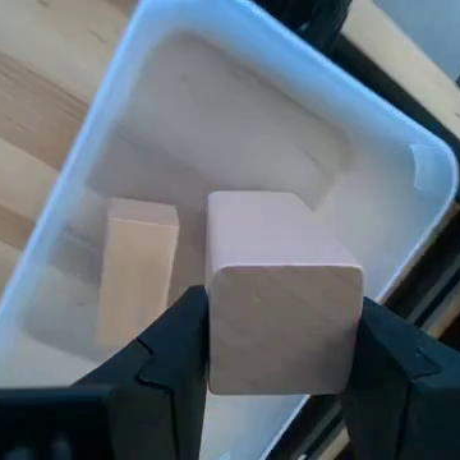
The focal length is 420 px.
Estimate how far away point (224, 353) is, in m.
0.087
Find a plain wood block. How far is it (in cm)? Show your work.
Pixel: (284, 276)
Opposite edges: (210, 293), (362, 293)
Apparent size = 362 - 210 = 152 px
Actual size: about 3.1 cm
Depth = focal length * actual size / apparent size = 420 * 3.1 / 152 = 8.6 cm
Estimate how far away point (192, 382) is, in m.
0.079
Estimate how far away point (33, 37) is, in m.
0.171
